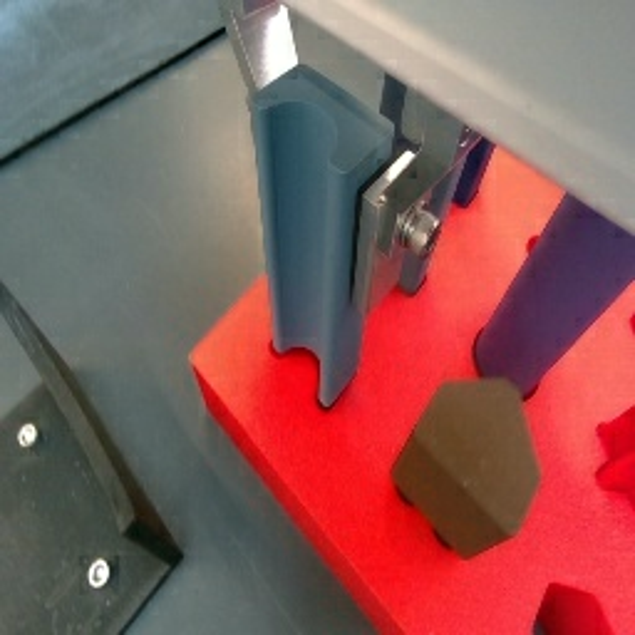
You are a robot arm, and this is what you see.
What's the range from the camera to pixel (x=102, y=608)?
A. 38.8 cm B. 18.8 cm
B
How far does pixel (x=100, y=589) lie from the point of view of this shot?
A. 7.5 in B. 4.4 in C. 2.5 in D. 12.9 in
A
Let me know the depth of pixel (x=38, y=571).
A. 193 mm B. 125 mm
A
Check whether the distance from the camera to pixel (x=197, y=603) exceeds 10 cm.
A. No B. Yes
B
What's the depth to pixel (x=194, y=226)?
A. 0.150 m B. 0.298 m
B
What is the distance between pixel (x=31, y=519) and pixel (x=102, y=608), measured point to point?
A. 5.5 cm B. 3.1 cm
A
